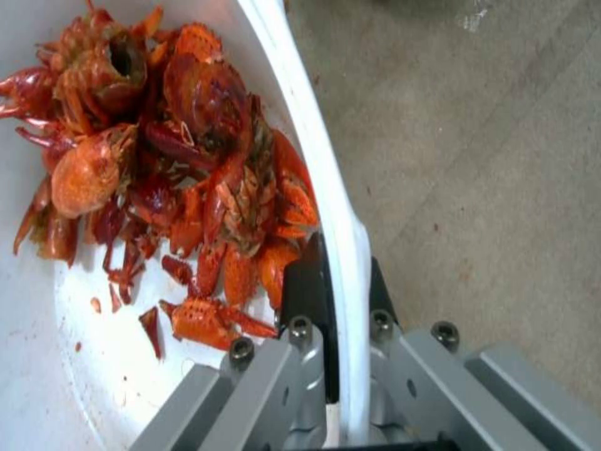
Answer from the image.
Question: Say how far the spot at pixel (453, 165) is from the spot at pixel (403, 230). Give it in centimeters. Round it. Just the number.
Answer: 15

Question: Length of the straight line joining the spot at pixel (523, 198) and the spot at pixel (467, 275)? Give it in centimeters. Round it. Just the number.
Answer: 16

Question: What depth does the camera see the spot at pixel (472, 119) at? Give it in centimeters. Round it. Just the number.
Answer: 63

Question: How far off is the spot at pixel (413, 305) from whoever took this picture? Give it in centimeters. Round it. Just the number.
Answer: 71

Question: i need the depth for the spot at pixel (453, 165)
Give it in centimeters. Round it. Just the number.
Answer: 65

